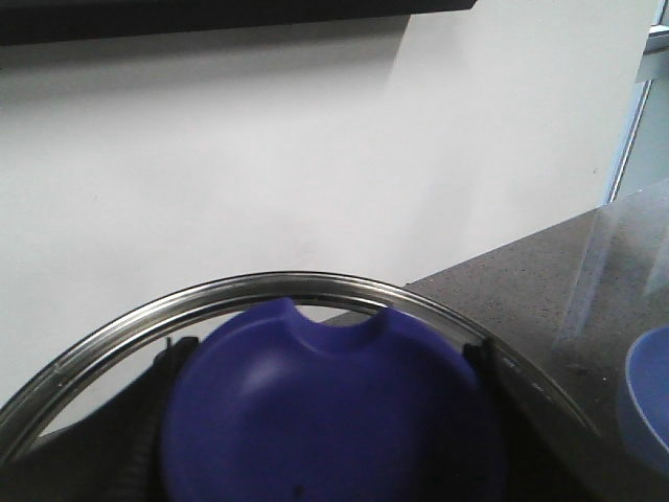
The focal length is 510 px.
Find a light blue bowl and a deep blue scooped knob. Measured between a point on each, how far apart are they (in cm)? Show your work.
Light blue bowl: pixel (644, 389), depth ≈ 39.7 cm
Deep blue scooped knob: pixel (291, 408), depth ≈ 9.5 cm
Gap in the image plane ≈ 26.0 cm
Depth gap = 39.7 − 9.5 = 30.2 cm
Straight-line distance = √(gap in the image plane² + depth gap²) = √(26.0² + 30.2²) = 39.9 cm
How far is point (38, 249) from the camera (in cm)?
34.3
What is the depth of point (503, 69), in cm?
52.4
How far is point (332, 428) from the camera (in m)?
0.094
